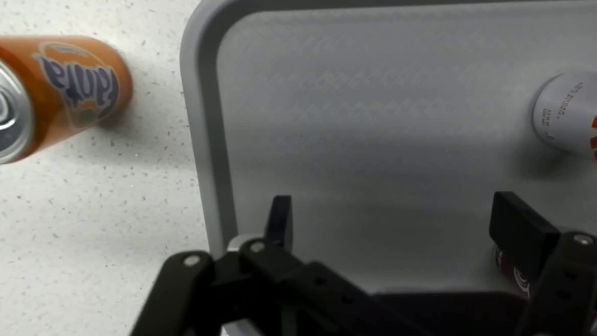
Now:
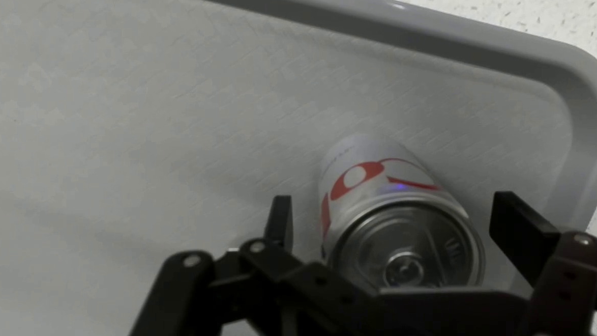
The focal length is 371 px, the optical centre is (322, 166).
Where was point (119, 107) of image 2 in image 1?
[376, 105]
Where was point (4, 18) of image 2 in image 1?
[290, 60]
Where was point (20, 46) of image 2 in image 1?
[302, 78]
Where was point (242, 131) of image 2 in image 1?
[468, 98]
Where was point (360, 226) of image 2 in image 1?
out of view
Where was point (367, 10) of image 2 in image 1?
out of view
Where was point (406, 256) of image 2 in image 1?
out of view
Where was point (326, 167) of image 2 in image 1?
[555, 105]
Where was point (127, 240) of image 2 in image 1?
[387, 207]
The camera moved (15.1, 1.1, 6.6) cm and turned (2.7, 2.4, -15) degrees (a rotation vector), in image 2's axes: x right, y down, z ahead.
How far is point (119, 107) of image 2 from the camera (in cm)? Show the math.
Match in image 1: (376, 105)
Lens distortion: small
With the camera's turn undone = (376, 105) rotated by (-2.7, -2.4, 15) degrees = (372, 137)
Disparity in x = 372 - 119 = 253 px
Pixels from centre = 372 - 322 = 50 px
Depth = (focal length * move right - pixels from centre * move ahead) / disparity = (371 * 15.1 - 50 * 6.6) / 253 = (5602.1 - 330) / 253 = 5272.1 / 253 = 20.8 cm
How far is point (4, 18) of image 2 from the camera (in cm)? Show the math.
Match in image 1: (290, 60)
Lens distortion: small
With the camera's turn undone = (290, 60) rotated by (-2.7, -2.4, 15) degrees = (301, 72)
Disparity in x = 301 - 4 = 297 px
Pixels from centre = 301 - 322 = -21 px
Depth = (focal length * move right - pixels from centre * move ahead) / disparity = (371 * 15.1 - (-21) * 6.6) / 297 = (5602.1 - (-138.6)) / 297 = 5740.7 / 297 = 19.3 cm
